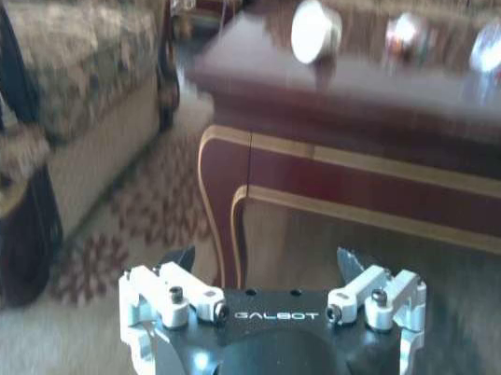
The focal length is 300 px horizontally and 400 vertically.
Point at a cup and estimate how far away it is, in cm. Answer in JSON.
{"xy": [314, 30], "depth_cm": 59.3}
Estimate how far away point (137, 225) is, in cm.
101.7
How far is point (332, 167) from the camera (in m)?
0.576
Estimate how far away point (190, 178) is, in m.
1.210
